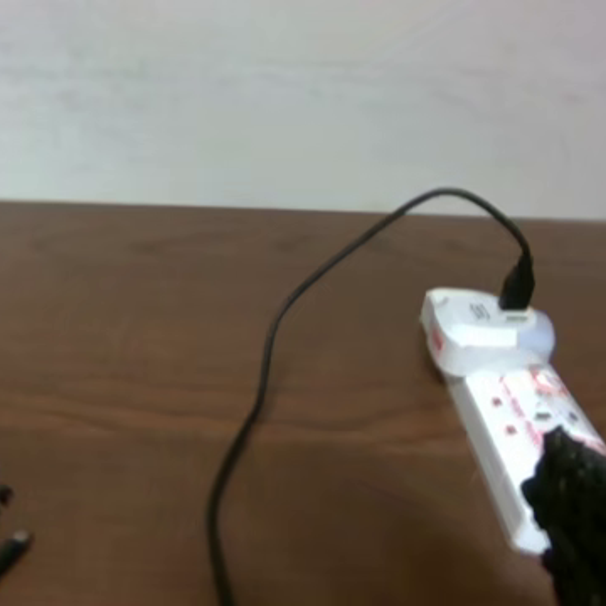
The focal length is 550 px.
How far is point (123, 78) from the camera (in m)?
0.549
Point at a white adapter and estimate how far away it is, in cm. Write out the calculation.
Pixel: (492, 344)
Endpoints: (467, 429), (565, 388)
Apparent size = sqrt((565 - 467)^2 + (429 - 388)^2) = 106 px
Physical size ≈ 6.7 cm
Distance from the camera = focal length * physical size / apparent size = 550 * 6.7 / 106 = 34.8 cm
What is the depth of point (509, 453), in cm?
28.4
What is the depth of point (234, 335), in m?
0.415
